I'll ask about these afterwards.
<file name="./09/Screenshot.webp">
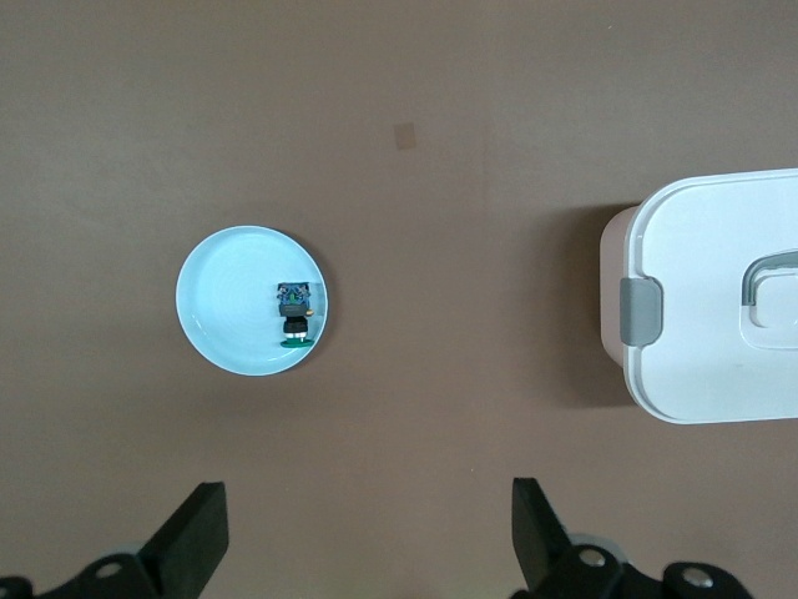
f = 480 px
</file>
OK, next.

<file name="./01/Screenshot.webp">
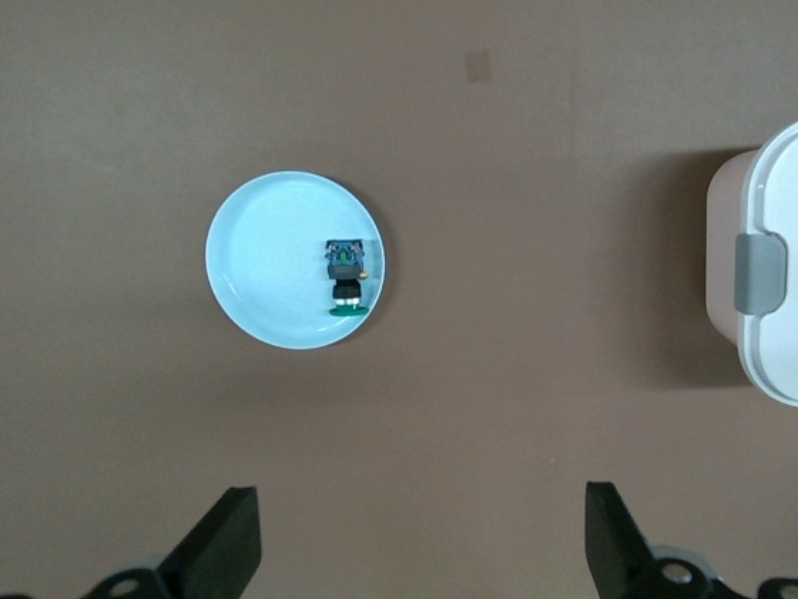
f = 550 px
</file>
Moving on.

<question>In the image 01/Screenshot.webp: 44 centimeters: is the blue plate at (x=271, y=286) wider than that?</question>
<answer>No</answer>
